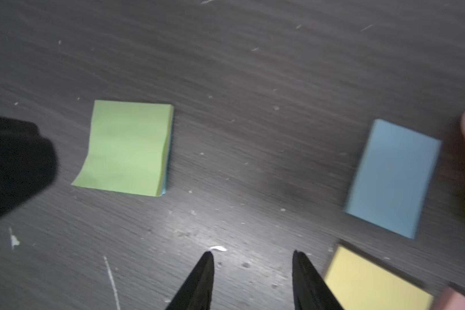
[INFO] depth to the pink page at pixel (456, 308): 14.7 cm
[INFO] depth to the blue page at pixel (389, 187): 15.4 cm
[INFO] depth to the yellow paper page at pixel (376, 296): 15.0 cm
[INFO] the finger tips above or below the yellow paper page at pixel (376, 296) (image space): above
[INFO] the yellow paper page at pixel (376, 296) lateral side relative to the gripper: right
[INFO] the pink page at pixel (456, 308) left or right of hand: right
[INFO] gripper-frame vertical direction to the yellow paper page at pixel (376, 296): down
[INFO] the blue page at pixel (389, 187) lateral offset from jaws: right: 10.6 cm
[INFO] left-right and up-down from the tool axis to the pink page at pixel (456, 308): right: 15.2 cm, down: 7.8 cm
